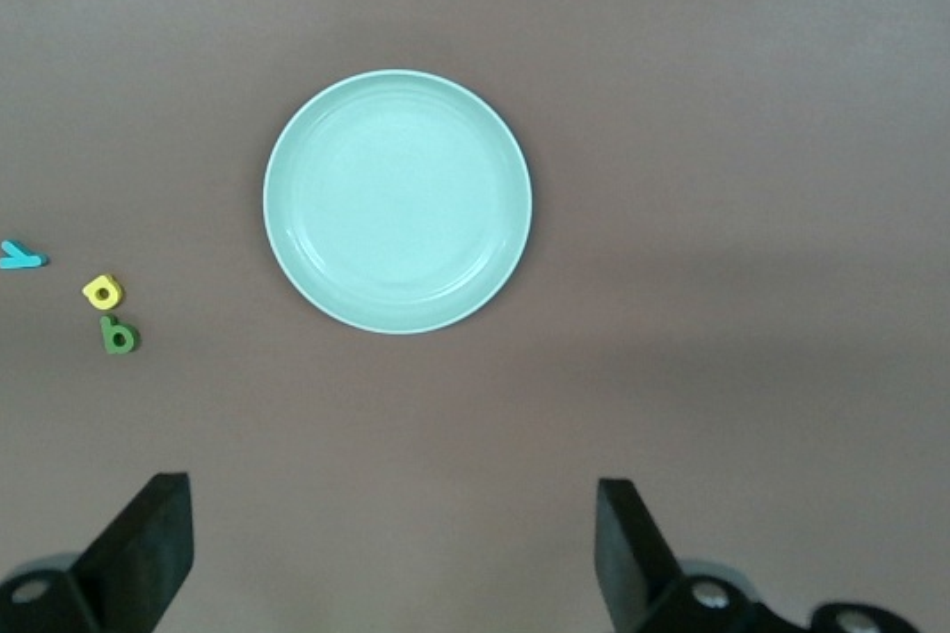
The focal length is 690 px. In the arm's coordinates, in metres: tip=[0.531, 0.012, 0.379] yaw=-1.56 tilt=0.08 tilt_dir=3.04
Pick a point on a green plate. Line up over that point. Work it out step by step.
Green plate: at (399, 203)
Going straight down, the gripper lands at: (431, 225)
Offset right in the image: about -0.024 m
Offset up in the image: about 0.017 m
Image right, in the arm's axes = (cos(yaw), sin(yaw)) = (cos(-1.56), sin(-1.56)) = (0.011, -1.000)
Image up, in the arm's axes = (-sin(yaw), cos(yaw)) = (1.000, 0.011)
Move = offset right * image right + offset up * image up = -0.024 * (0.011, -1.000) + 0.017 * (1.000, 0.011) = (0.017, 0.024) m
Target = tip + move = (0.531, 0.012) + (0.017, 0.024) = (0.548, 0.036) m
Distance to move = sqrt(0.017^2 + 0.024^2) = 0.029 m
Lined up to begin with (within 0.02 m)? 0.029 >= 0.02, so no
